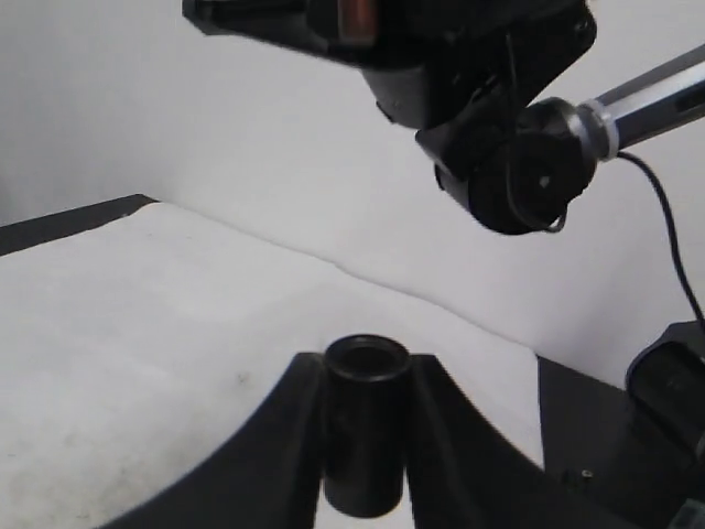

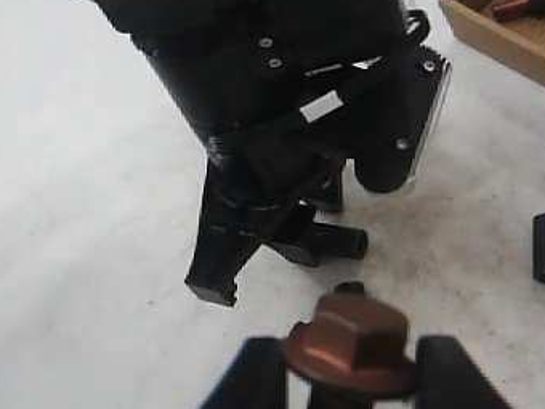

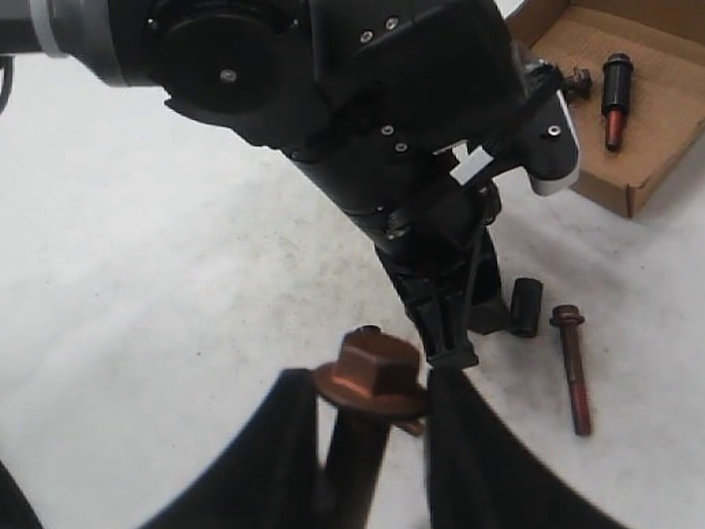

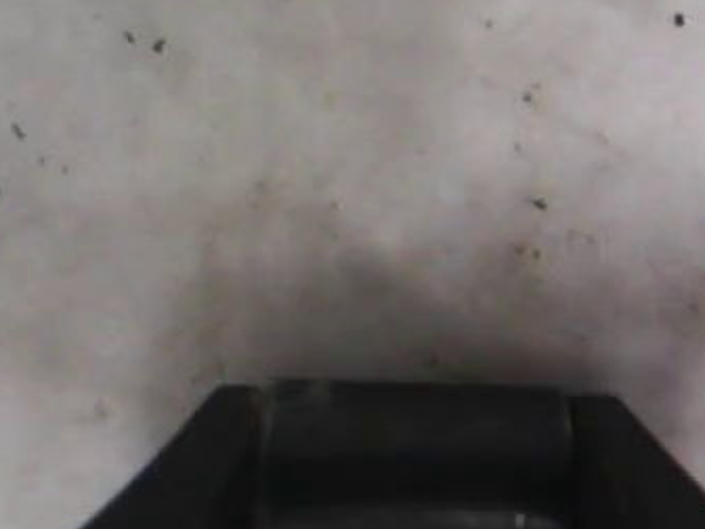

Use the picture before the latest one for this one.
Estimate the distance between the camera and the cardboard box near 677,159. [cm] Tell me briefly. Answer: Roughly 42.2 centimetres from the viewpoint.
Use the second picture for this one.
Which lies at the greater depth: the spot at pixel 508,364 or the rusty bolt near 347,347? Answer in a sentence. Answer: The spot at pixel 508,364 lies farther out.
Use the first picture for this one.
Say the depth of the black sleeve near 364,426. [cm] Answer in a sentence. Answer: The black sleeve near 364,426 sits about 10.5 centimetres away.
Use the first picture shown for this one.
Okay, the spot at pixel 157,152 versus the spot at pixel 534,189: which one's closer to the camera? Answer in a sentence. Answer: The spot at pixel 534,189 is closer.
